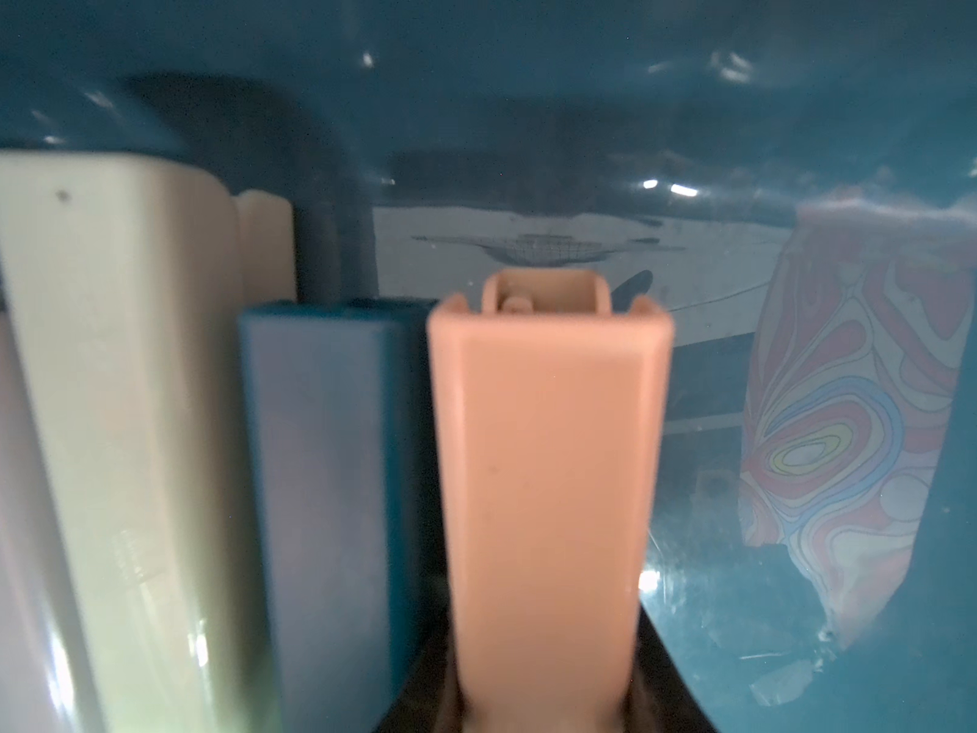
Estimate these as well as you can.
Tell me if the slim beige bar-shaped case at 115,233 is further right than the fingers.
No.
